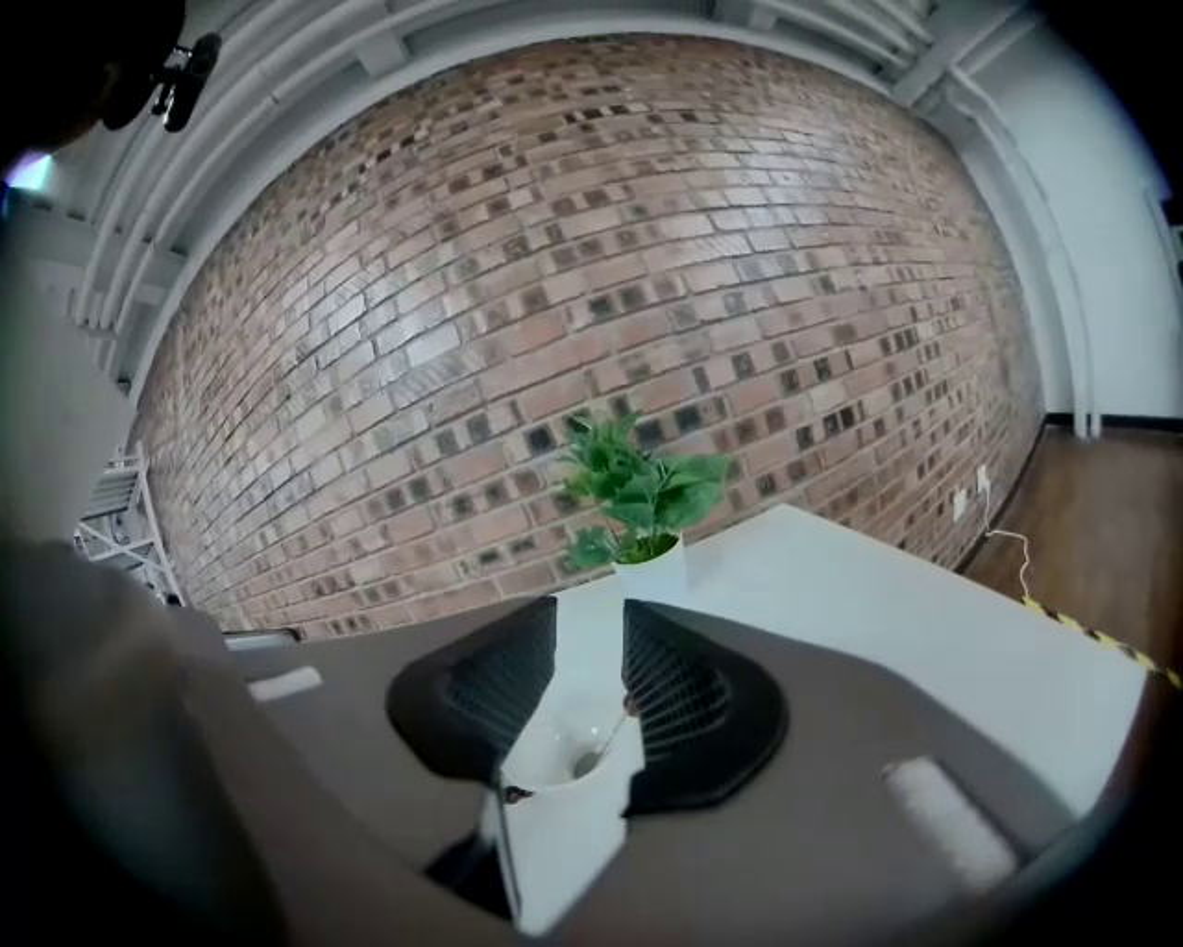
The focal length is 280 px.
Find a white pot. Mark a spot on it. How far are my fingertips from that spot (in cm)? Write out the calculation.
Where the fingertips would meet: at (577, 597), depth ≈ 10.7 cm
White pot: at (658, 579), depth ≈ 34.6 cm
Ahead = object depth − fingertip depth = 34.6 − 10.7 = 23.9 cm
Right of the fingertips ≈ 9.2 cm
Down from the fingertips ≈ 9.6 cm
Distance = √(ahead² + right² + down²) = √(23.9² + 9.2² + 9.6²) = 27.3 cm
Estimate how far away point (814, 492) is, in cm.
51.2
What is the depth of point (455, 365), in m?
0.469
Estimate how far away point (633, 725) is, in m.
0.210
